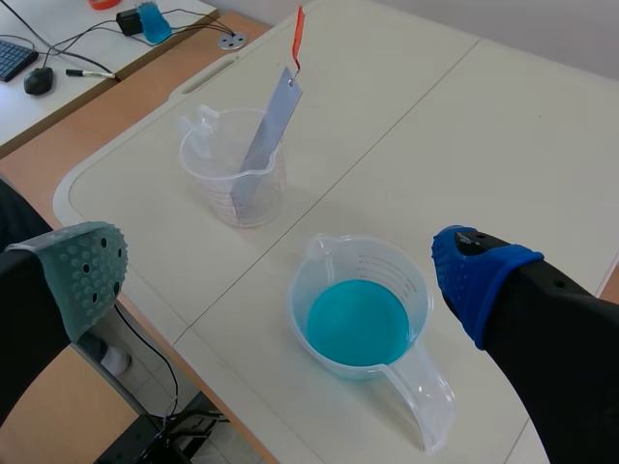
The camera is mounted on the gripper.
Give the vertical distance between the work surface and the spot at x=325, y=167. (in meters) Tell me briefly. Its height is 0.000 m.
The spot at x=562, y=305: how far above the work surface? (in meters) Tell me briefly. It's 0.251 m up.
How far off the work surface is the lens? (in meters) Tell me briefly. The camera is at 0.322 m.
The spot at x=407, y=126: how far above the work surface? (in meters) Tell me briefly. Its height is 0.000 m.
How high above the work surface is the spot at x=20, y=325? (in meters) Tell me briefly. It's 0.251 m up.
